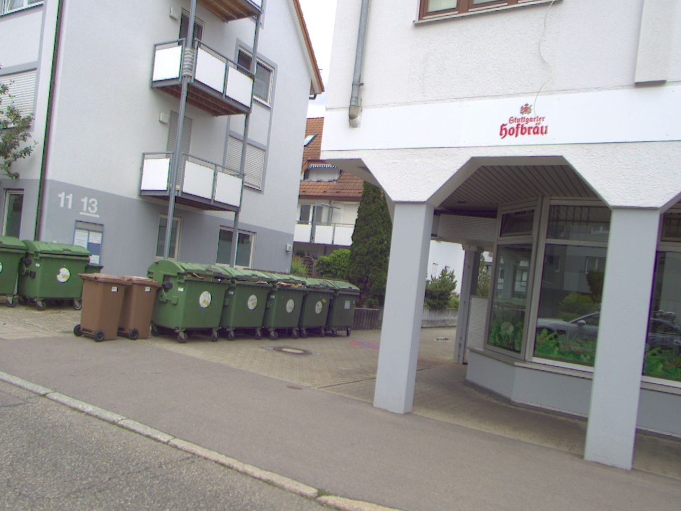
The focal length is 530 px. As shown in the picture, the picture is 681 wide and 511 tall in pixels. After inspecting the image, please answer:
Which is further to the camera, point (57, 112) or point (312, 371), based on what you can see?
point (57, 112)

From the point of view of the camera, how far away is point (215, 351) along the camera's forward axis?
9383 mm

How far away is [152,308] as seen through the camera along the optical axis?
9.49 m

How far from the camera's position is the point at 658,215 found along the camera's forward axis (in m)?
5.16

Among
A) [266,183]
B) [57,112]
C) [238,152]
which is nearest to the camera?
[57,112]

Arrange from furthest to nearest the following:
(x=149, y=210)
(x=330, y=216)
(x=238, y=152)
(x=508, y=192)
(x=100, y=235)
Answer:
(x=330, y=216), (x=238, y=152), (x=149, y=210), (x=100, y=235), (x=508, y=192)

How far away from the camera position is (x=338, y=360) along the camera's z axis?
33.4 feet

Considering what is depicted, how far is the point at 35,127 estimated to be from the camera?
41.8 feet

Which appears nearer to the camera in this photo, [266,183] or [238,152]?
[238,152]

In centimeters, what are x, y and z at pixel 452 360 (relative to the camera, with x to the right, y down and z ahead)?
(266, 241, 1268)

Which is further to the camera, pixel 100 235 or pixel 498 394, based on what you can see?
pixel 100 235

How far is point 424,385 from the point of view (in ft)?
28.4

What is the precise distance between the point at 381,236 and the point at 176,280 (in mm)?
10705

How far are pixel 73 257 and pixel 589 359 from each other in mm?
10977

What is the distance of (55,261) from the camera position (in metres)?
11.5

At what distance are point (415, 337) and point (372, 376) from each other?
2829 millimetres

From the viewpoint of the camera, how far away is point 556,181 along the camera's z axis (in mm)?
7071

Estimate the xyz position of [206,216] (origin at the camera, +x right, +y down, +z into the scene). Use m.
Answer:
(-4.24, -1.17, 16.72)

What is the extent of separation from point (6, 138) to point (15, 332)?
543 centimetres

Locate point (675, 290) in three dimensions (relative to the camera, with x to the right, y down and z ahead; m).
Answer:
(7.49, 0.77, 12.16)

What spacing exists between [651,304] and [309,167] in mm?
31771

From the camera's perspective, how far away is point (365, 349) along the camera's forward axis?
40.9 ft

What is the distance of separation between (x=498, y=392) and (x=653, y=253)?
12.5 ft
